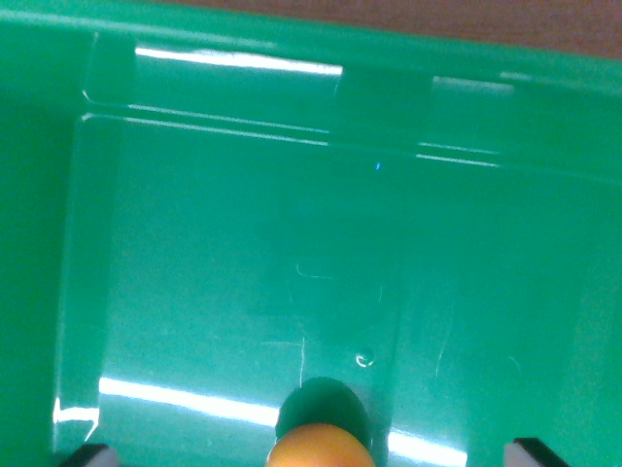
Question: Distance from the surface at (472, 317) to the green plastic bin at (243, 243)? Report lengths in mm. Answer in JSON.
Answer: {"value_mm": 132}

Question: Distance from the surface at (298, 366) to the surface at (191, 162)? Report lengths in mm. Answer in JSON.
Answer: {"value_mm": 126}

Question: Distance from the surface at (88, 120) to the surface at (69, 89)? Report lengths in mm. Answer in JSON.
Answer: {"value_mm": 32}

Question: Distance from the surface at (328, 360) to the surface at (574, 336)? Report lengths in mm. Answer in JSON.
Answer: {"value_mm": 134}

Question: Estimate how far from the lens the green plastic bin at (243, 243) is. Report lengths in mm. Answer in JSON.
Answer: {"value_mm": 324}

